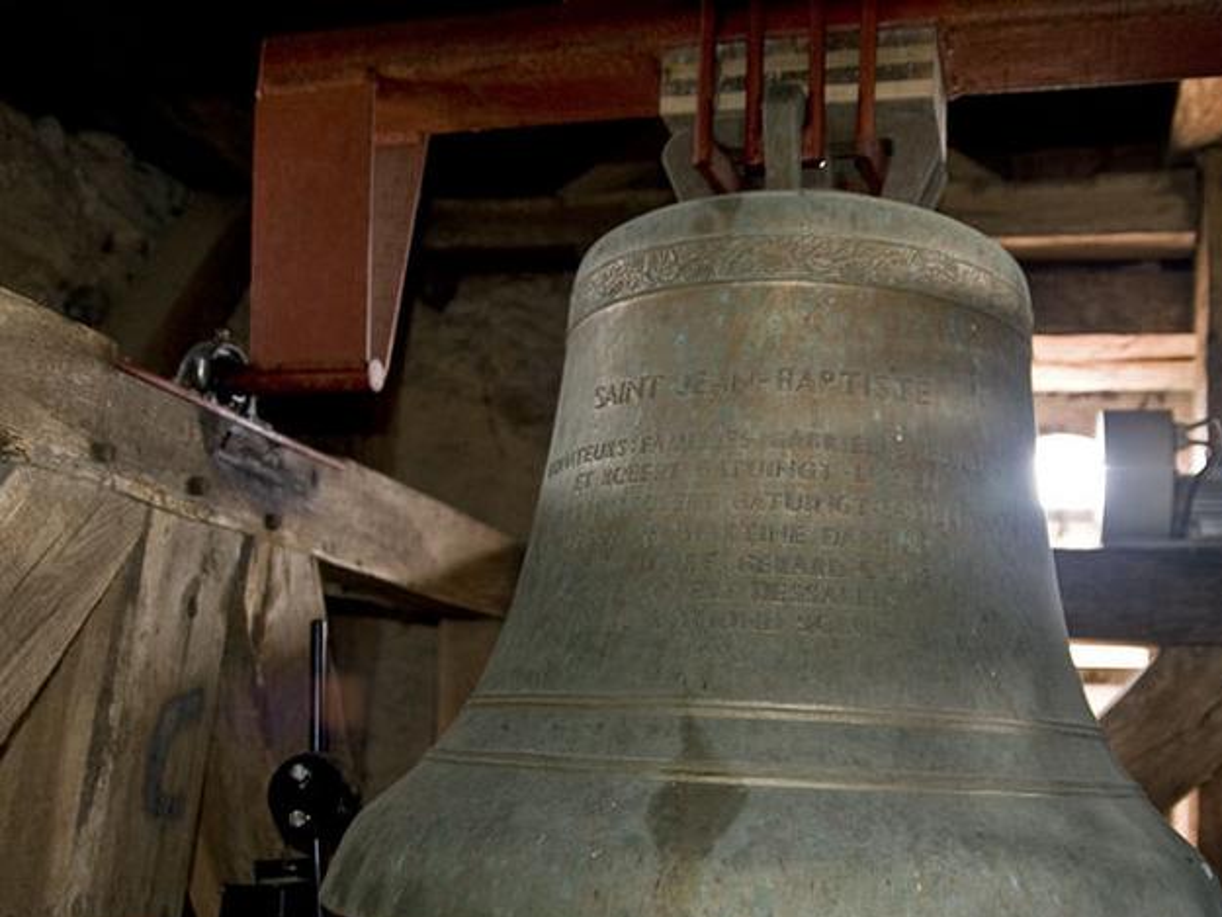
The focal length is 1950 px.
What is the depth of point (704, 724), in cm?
188.0
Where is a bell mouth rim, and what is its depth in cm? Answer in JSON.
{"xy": [769, 916], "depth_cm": 171.9}
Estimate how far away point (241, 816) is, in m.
2.77
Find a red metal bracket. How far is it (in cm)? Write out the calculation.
Location: (329, 239)
Endpoints: (317, 392), (345, 83)
Span in pixels = sqrt((345 - 317)**2 + (392 - 83)**2) = 310 px
Actual span ~ 40.8 cm
Distance from the camera = focal length * actual span / span in pixels = 1950 * 40.8 / 310 = 256.6 cm
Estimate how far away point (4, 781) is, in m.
2.40
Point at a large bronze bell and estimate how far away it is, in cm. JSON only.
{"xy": [786, 646], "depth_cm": 192.5}
